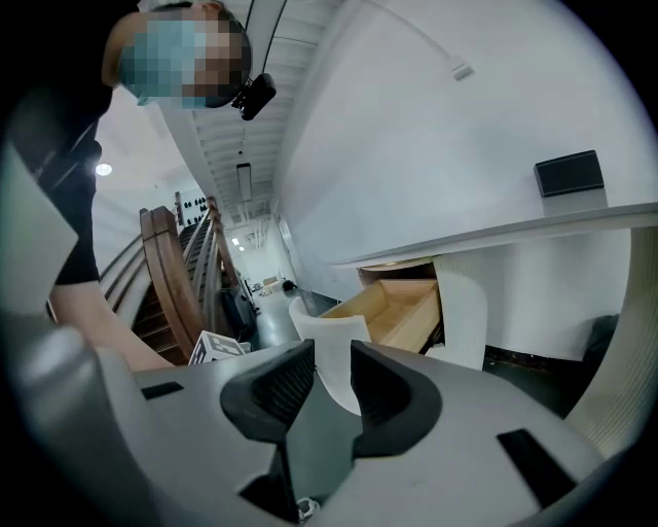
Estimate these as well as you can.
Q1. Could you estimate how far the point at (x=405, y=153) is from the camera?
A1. roughly 2.2 feet

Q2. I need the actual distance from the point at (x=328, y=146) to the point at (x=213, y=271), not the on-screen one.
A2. roughly 6.5 feet

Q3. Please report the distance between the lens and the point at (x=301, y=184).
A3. roughly 6.3 feet

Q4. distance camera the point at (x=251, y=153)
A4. roughly 6.8 feet

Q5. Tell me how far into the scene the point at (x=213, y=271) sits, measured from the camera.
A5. roughly 5.7 feet

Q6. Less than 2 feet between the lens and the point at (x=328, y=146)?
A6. no

